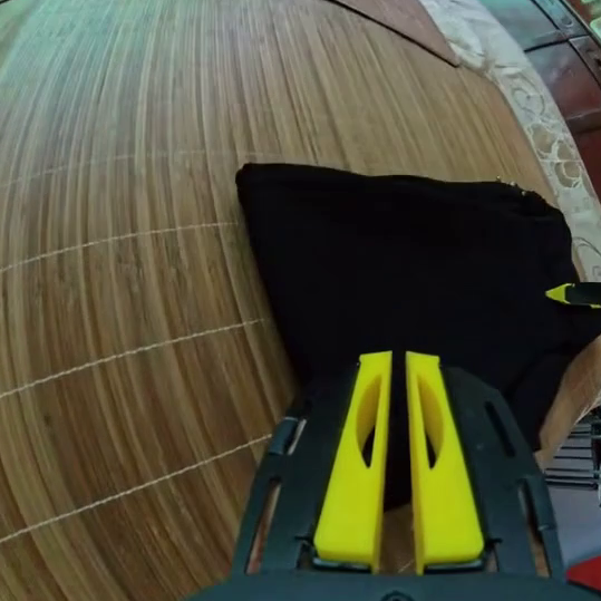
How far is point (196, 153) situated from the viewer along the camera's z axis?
0.756 feet

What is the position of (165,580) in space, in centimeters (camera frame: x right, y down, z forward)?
(-9.2, 14.7, 12.8)

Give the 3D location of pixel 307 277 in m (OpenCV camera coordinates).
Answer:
(0.004, -0.016, 0.218)

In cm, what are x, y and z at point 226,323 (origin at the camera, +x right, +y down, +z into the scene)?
(-4.7, 1.3, 20.0)

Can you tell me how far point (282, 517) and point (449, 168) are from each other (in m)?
0.433

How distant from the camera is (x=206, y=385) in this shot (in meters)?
0.183

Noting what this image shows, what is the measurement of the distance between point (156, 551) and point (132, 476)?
1.73 inches

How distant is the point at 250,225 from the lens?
219 millimetres

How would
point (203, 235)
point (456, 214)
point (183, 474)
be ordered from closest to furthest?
point (183, 474) < point (203, 235) < point (456, 214)

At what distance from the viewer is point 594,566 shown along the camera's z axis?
67.0 centimetres

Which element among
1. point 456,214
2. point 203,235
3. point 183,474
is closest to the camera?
point 183,474

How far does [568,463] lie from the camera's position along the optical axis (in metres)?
0.637

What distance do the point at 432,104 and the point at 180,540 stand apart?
57.5 cm

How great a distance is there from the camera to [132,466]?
5.92 inches

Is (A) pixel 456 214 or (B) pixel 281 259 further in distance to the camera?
(A) pixel 456 214

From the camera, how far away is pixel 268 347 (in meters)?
0.205

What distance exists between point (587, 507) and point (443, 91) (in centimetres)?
173.5

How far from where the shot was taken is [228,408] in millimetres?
182

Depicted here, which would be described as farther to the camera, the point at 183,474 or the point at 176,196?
the point at 176,196

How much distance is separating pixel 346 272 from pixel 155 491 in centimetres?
18.8

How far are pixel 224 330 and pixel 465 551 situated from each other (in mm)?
176

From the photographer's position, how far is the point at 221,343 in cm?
19.4

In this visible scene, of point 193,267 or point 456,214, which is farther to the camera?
point 456,214
